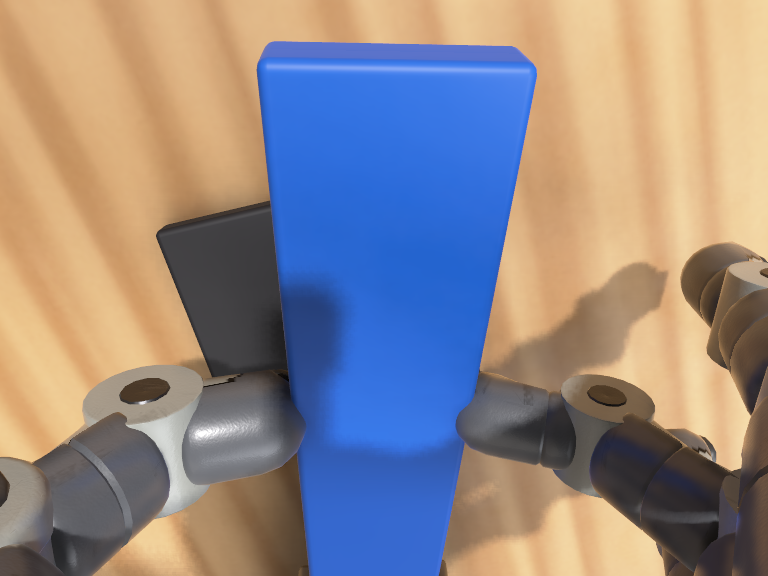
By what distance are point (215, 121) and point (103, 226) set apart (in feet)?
0.17

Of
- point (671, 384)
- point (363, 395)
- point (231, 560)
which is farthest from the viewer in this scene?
point (231, 560)

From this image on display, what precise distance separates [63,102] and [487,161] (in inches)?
5.22

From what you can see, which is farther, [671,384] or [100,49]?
[671,384]

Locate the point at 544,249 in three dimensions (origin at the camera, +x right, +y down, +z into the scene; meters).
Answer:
(0.054, -0.013, 0.181)

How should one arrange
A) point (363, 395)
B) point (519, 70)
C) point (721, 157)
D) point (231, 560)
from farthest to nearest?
1. point (231, 560)
2. point (721, 157)
3. point (363, 395)
4. point (519, 70)

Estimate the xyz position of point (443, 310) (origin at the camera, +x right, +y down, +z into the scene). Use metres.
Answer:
(0.013, 0.005, 0.114)

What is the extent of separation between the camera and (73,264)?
0.577 ft

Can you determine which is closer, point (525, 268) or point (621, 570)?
point (525, 268)

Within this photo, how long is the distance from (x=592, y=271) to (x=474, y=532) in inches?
4.74

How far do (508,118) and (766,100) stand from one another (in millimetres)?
127

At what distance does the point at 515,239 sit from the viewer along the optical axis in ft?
0.59

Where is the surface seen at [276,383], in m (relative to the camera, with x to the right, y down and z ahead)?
(-0.026, 0.023, 0.130)

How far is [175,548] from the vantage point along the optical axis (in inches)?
8.74

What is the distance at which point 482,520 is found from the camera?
0.22m

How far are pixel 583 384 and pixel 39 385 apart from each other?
0.18 metres

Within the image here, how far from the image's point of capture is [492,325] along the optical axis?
0.19m

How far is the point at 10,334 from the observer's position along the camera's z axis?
18.4cm

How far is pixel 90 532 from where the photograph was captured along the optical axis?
9.7 cm

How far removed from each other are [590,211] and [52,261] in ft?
0.58

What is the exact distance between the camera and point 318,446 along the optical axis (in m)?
0.14

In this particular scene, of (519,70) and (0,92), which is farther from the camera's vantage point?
(0,92)

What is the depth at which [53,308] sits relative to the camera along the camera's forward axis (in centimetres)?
18.1
